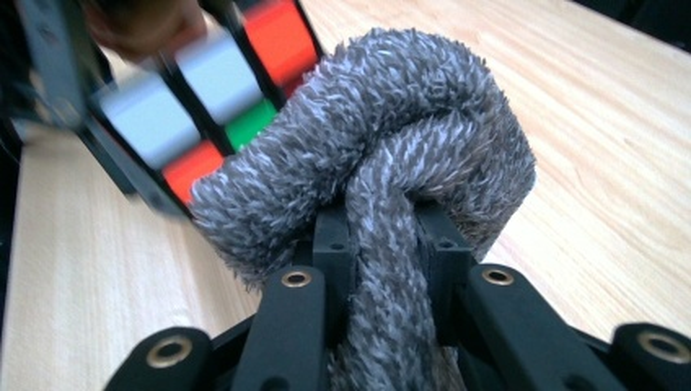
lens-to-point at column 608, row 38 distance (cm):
38.7
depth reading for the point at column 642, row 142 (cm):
27.5
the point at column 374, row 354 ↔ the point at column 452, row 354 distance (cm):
2.0
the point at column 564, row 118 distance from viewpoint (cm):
29.4
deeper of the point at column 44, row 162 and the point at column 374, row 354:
point at column 44, row 162
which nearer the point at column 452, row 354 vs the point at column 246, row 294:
point at column 452, row 354
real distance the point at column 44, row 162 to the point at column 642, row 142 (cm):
45.1
